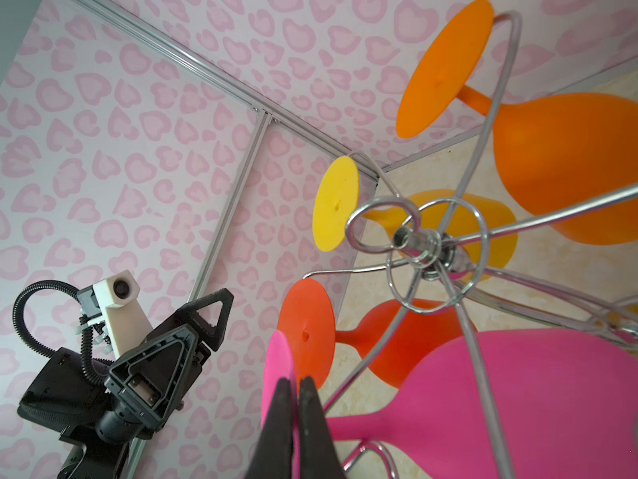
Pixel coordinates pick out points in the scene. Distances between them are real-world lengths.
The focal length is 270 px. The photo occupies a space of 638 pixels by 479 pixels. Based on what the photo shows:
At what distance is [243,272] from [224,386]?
30.0 cm

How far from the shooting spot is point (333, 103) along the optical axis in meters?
0.697

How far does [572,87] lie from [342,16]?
38.6 centimetres

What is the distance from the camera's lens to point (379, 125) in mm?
718

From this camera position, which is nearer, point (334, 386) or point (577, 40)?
point (577, 40)

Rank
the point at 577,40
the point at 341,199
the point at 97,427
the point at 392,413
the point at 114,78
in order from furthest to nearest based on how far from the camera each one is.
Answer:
the point at 114,78 > the point at 577,40 > the point at 97,427 > the point at 341,199 > the point at 392,413

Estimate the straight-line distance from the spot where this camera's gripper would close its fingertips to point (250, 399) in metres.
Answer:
0.783

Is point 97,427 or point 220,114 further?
point 220,114

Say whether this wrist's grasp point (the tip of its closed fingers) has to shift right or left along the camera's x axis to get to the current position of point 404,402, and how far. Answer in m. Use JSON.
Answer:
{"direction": "right", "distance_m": 0.050}

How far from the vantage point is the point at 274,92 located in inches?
28.36

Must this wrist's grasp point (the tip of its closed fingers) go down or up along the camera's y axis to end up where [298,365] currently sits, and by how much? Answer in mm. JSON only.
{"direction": "down", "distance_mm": 34}

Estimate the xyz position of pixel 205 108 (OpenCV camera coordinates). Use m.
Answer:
(-0.313, -0.337, 0.710)

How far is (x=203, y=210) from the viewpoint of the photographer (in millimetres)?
707

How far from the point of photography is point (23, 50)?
54.4 centimetres

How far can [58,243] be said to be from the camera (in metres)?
0.567

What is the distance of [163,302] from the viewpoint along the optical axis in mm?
658

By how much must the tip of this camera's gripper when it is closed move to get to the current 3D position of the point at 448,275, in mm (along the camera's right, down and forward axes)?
(72, -35, 41)

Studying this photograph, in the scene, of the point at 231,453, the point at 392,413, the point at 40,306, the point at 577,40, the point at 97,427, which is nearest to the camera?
the point at 392,413

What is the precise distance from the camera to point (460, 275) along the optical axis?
0.138 meters

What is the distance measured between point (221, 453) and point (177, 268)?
496 millimetres

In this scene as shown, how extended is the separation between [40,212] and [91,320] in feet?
1.700

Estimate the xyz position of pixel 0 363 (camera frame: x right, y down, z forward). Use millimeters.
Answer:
(-697, 255, 515)

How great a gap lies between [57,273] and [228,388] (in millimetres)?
504

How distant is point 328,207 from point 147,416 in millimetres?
237

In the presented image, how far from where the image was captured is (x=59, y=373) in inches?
9.86

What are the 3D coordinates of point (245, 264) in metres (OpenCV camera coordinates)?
(-0.214, 0.069, 0.753)

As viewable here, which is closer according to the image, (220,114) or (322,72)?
(322,72)
